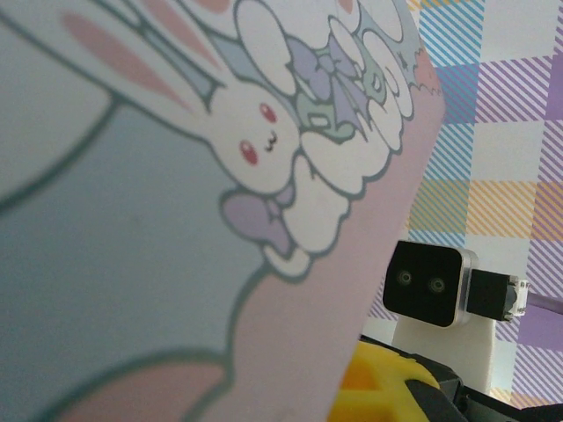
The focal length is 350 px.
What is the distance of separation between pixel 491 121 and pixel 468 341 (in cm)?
46.2

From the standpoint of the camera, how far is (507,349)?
56.2 cm

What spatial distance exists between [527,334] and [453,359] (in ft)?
1.631

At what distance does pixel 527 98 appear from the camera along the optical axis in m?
0.495

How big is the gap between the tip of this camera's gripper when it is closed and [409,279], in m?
0.121

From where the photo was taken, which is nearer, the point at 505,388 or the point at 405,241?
the point at 405,241

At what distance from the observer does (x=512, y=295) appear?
0.550ft

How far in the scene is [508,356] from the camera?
22.14 inches

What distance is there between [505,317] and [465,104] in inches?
18.22

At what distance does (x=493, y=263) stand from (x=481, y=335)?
45.2 cm

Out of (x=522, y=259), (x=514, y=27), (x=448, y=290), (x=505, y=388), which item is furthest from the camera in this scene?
(x=505, y=388)

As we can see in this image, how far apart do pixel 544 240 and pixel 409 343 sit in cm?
46.5

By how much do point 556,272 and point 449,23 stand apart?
412mm

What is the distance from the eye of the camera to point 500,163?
523 millimetres

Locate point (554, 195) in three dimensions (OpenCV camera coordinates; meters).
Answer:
(0.407, -0.024, 0.500)

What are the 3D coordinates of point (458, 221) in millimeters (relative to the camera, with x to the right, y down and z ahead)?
(298, 16, 562)

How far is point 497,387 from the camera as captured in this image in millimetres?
577

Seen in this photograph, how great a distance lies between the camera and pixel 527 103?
49.6 cm

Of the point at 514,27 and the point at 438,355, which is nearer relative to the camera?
the point at 438,355

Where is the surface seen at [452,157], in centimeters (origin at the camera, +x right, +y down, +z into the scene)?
(28.2, -8.7, 55.1)

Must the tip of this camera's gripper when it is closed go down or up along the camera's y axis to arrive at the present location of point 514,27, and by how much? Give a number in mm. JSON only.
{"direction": "up", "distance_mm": 299}

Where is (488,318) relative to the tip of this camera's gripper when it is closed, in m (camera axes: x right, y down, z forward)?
(0.106, 0.019, 0.080)

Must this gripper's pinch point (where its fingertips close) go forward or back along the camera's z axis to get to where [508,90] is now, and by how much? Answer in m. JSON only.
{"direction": "forward", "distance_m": 0.411}

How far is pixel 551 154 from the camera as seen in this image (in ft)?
1.622

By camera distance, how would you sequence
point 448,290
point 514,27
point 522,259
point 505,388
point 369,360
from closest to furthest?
point 369,360, point 448,290, point 514,27, point 522,259, point 505,388

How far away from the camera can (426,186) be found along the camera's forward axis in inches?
22.66

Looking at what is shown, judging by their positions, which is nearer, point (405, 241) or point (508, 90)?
point (405, 241)
